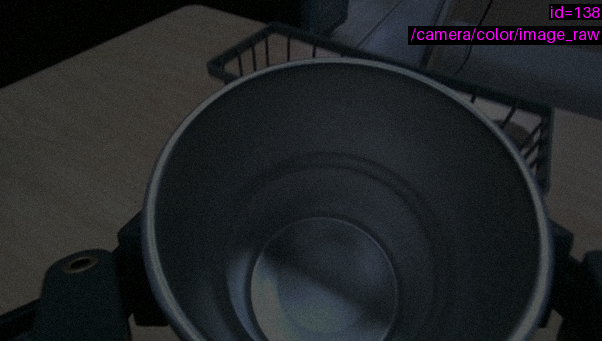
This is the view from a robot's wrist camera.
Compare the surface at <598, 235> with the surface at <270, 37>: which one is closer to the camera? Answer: the surface at <598, 235>
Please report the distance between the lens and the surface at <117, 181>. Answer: 28.5 centimetres
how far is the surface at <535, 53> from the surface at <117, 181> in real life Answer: 242.2 centimetres
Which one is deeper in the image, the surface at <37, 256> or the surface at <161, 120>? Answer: the surface at <161, 120>
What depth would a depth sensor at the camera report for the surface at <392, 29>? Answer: 201.4 centimetres
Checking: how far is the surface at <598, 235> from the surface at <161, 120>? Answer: 43.1 centimetres
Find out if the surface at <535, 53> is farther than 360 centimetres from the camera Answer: no
